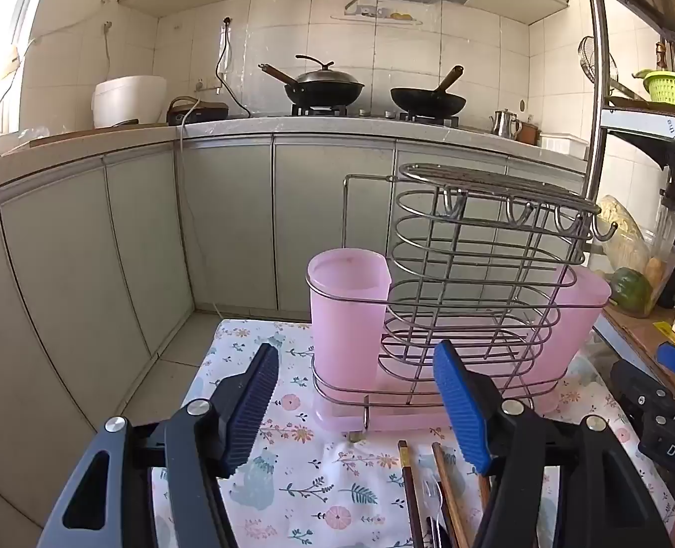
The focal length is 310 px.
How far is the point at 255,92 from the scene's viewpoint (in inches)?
51.53

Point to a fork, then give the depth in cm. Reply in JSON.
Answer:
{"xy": [435, 502], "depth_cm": 19.6}

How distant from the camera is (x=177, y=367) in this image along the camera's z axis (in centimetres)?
93.3

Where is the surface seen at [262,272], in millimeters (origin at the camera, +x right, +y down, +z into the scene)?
(-278, -7, 1121)

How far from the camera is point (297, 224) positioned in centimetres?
102.7

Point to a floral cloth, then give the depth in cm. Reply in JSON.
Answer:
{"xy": [305, 488], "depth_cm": 21.4}

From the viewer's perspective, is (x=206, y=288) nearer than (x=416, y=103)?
No

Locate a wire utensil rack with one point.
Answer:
(473, 278)

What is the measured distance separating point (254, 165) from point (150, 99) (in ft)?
1.78

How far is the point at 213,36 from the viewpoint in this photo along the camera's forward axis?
115.7 cm

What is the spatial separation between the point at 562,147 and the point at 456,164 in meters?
0.47

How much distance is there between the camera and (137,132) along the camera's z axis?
0.68 m

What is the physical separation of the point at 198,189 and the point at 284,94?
2.316 ft

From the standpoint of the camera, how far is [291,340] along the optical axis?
38.4 cm

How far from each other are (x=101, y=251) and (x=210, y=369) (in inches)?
23.07

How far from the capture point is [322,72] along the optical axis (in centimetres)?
101.6

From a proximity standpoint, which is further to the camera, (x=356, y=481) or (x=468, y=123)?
(x=468, y=123)

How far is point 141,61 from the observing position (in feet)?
3.63

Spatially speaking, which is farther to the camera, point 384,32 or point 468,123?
point 468,123

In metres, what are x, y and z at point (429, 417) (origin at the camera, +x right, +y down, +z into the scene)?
(0.083, 0.133, 0.252)
